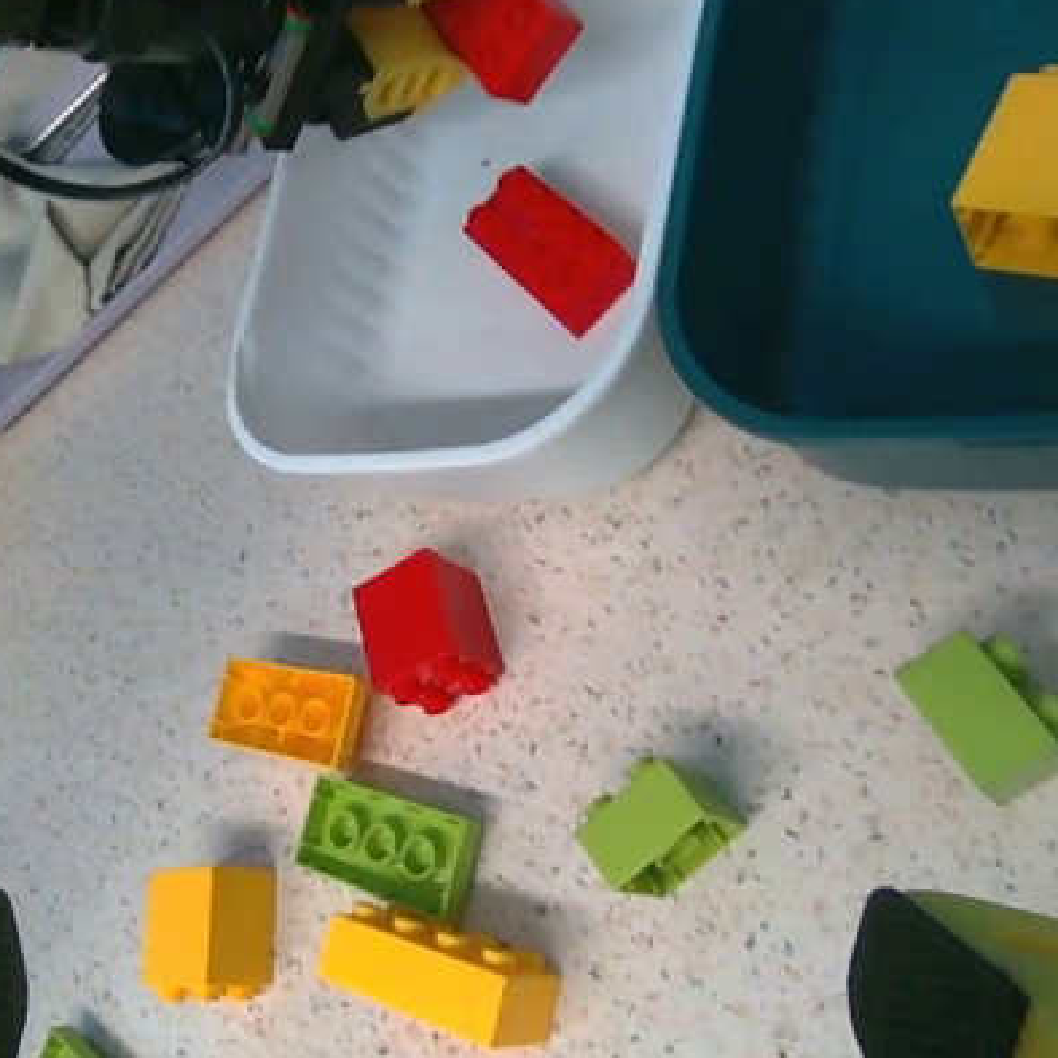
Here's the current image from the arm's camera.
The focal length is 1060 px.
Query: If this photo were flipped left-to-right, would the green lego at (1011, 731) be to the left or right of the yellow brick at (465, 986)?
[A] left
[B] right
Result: [A] left
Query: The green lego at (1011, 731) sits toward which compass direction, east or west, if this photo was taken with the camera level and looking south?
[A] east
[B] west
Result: [B] west
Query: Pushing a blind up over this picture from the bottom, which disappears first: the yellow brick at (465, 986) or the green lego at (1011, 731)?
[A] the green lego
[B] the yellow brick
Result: [B] the yellow brick
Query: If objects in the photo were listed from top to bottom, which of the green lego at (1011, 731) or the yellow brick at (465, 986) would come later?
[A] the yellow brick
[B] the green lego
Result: [A] the yellow brick
